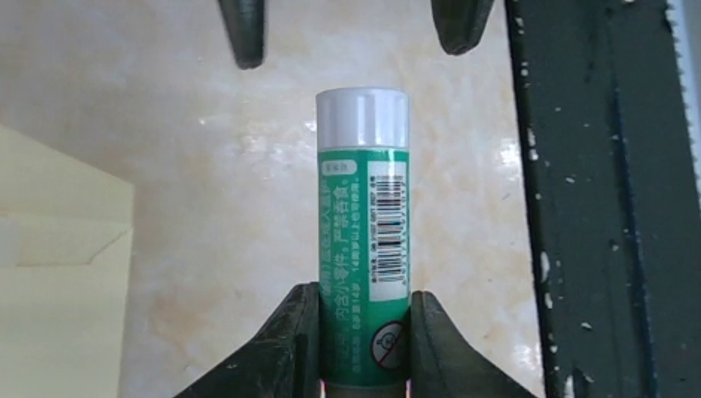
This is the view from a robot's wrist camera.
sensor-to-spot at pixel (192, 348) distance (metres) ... 0.256
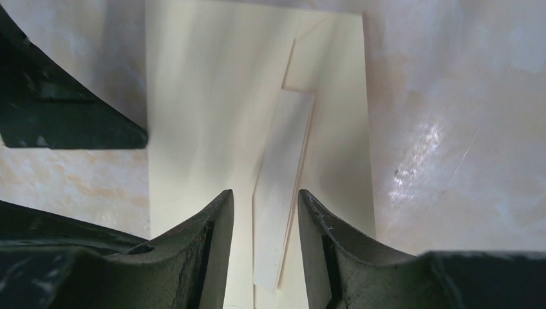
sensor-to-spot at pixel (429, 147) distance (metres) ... 0.140
